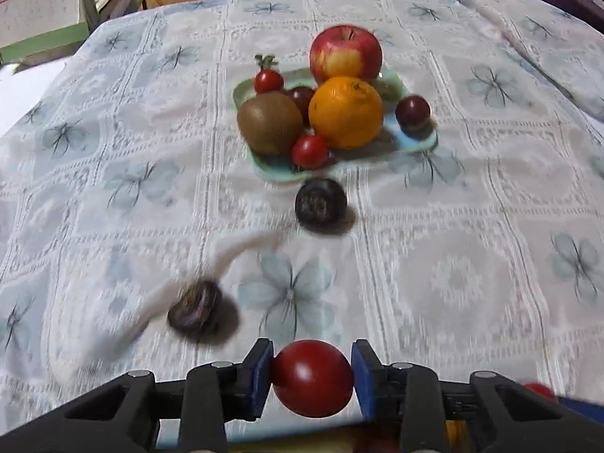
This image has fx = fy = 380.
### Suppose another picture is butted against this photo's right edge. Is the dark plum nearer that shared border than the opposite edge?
yes

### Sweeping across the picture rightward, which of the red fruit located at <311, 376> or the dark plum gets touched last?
the dark plum

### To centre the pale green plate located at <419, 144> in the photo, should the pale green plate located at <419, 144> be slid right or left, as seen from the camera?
left

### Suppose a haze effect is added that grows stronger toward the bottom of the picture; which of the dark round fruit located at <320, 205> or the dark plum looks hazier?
the dark round fruit

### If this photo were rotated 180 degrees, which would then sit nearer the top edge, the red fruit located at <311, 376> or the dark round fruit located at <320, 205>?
the red fruit

